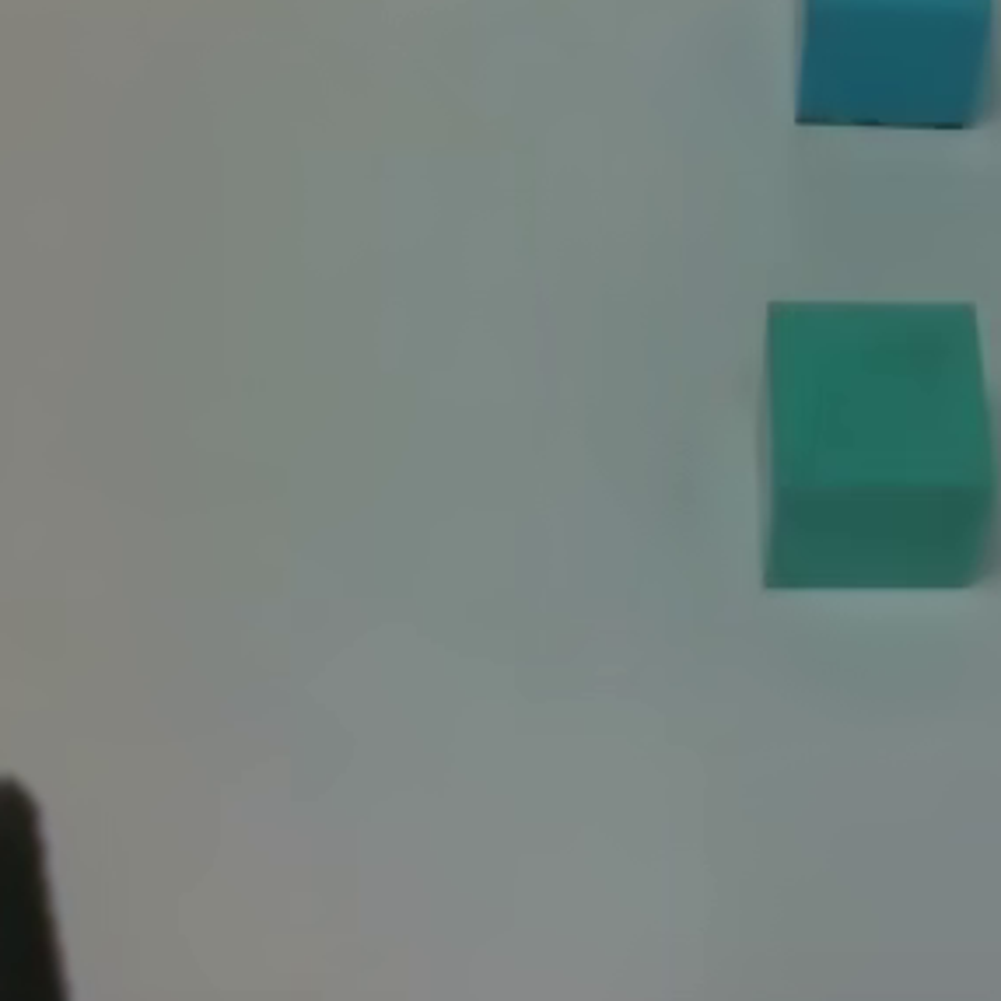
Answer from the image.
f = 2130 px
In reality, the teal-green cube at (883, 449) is 0.038m wide.
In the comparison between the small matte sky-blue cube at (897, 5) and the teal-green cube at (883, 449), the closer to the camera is the teal-green cube.
